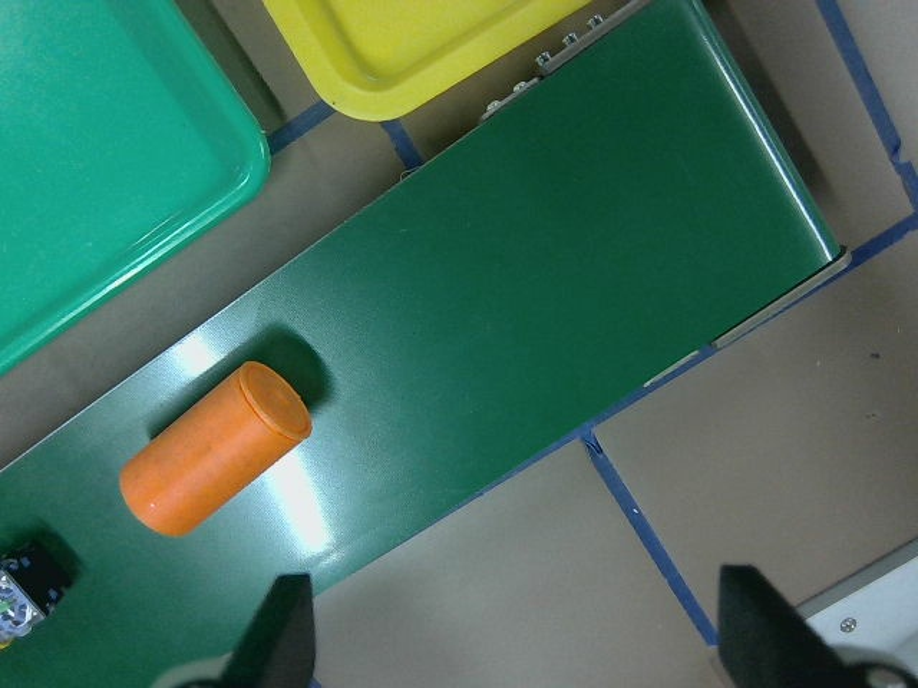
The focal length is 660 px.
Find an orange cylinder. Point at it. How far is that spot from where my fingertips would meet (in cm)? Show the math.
Where the fingertips would meet: pixel (512, 589), depth ≈ 16.0 cm
Orange cylinder: pixel (250, 419), depth ≈ 30.5 cm
Forward = object depth - fingertip depth = 30.5 - 16.0 = 14.5 cm
Right of the fingertips ≈ -11.0 cm
Down from the fingertips ≈ -2.4 cm
Distance = sqrt(forward^2 + right^2 + down^2) = sqrt(14.5^2 + (-11.0)^2 + (-2.4)^2) = 18.4 cm
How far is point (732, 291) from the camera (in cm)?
32.1
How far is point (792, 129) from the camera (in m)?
0.37
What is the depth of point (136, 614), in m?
0.35
